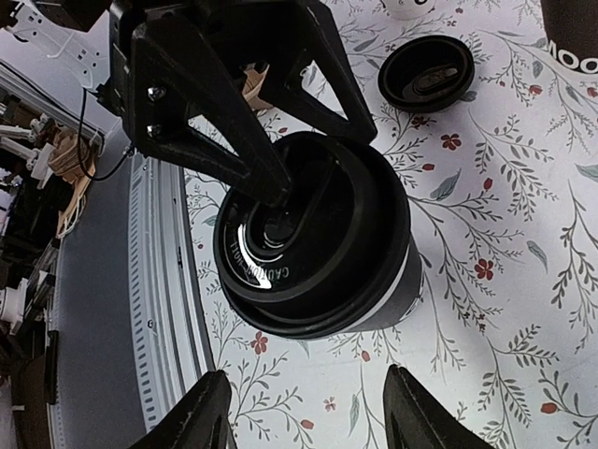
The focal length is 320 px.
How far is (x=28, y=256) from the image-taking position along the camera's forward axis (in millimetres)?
2445

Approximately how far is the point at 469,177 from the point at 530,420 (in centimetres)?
17.3

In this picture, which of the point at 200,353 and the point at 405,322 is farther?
the point at 200,353

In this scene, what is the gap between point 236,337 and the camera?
26.9cm

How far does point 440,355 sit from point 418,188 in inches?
4.85

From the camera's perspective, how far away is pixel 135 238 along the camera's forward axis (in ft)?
1.411

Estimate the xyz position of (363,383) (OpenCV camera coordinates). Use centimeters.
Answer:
(4.3, 11.2, 19.9)

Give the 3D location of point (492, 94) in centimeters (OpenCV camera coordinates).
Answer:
(16.2, -10.8, 22.1)

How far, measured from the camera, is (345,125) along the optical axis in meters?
0.154

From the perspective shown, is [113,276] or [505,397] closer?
[505,397]

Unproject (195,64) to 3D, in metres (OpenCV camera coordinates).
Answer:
(-0.036, -0.054, 0.095)

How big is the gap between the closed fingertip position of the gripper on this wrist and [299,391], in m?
0.148

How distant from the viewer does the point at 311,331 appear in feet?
0.359

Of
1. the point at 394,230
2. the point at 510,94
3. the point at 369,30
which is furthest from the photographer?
the point at 369,30

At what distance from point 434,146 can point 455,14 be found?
0.602 ft

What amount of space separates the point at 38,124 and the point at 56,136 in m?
0.419

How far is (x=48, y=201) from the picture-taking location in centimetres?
67.9

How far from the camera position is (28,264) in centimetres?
241.6

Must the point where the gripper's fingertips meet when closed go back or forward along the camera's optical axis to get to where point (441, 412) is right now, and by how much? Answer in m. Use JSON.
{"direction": "back", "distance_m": 0.030}

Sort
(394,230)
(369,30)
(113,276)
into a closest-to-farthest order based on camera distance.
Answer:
(394,230) < (369,30) < (113,276)

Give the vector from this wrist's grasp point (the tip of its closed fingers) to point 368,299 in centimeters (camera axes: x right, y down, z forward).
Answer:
(2.2, -2.6, 1.0)

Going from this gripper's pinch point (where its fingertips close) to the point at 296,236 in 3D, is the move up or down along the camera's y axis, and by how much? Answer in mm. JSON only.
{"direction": "up", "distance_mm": 48}

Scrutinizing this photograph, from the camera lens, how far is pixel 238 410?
0.240m

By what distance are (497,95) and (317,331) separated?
0.792ft

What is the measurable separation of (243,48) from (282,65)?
0.080 ft

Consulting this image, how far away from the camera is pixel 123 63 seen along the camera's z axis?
108 millimetres
